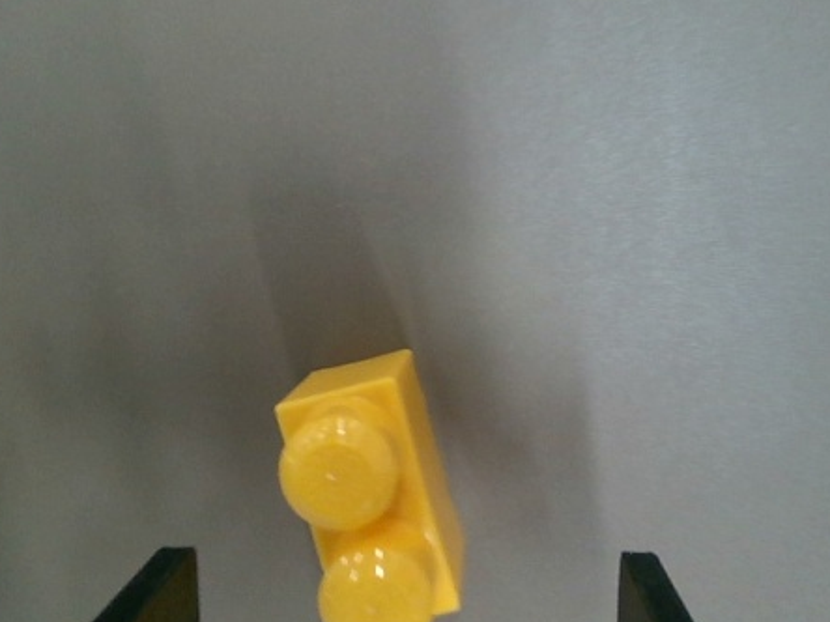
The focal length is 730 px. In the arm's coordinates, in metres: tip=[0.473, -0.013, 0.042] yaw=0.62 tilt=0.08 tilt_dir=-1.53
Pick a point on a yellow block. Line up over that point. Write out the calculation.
Yellow block: pixel (365, 503)
Going straight down, the gripper lands at: (410, 567)
Offset right in the picture ~ -0.009 m
Offset up in the picture ~ 0.018 m
Picture right, in the arm's axes = (cos(yaw), sin(yaw)) = (cos(0.62), sin(0.62)) = (0.814, 0.581)
Picture up, in the arm's axes = (-sin(yaw), cos(yaw)) = (-0.581, 0.814)
Move = offset right * picture right + offset up * picture up = -0.009 * (0.814, 0.581) + 0.018 * (-0.581, 0.814) = (-0.018, 0.009) m
Target = tip + move = (0.473, -0.013) + (-0.018, 0.009) = (0.455, -0.004) m
Length of the move = sqrt((-0.018)**2 + 0.009**2) = 0.02012 m
Already lined up (within 0.02 m)? 0.02012 >= 0.02, so no
